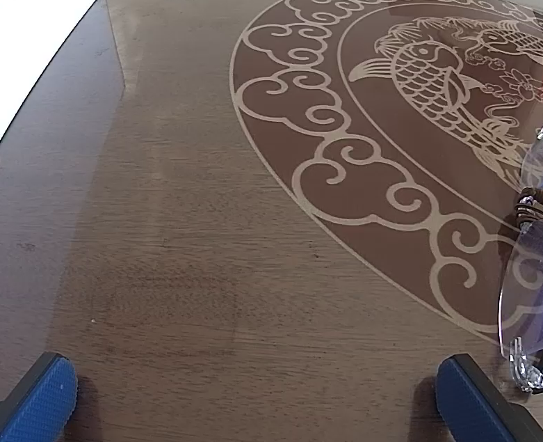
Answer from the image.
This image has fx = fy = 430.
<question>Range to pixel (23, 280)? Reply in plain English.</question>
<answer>The z-distance from the camera to pixel (23, 280) is 0.129 metres.</answer>
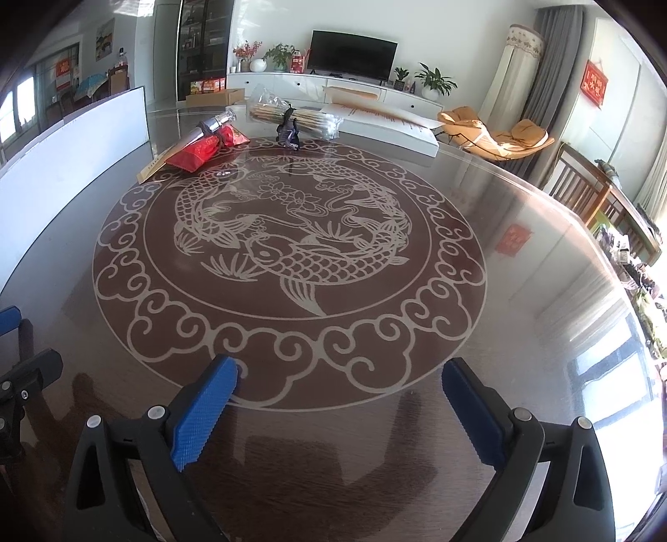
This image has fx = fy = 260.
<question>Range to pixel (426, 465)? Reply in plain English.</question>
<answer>The z-distance from the camera to pixel (426, 465) is 0.098 metres.</answer>
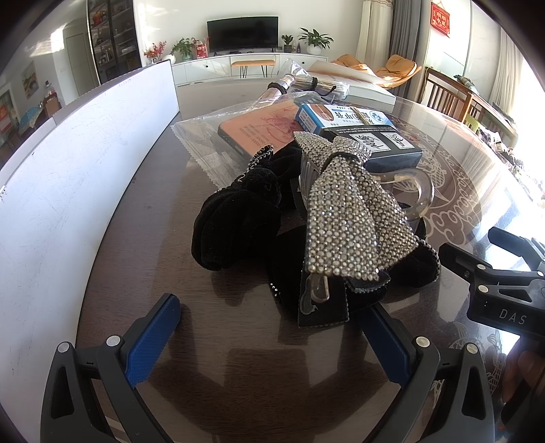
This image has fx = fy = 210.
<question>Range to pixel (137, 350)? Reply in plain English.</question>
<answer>The z-distance from the camera to pixel (137, 350) is 0.062 metres.</answer>
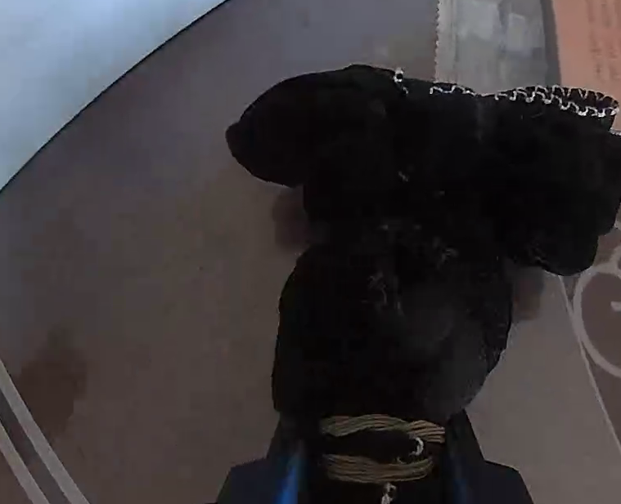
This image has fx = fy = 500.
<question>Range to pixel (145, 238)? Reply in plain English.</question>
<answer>The z-distance from the camera to pixel (145, 238) is 0.161 metres.</answer>
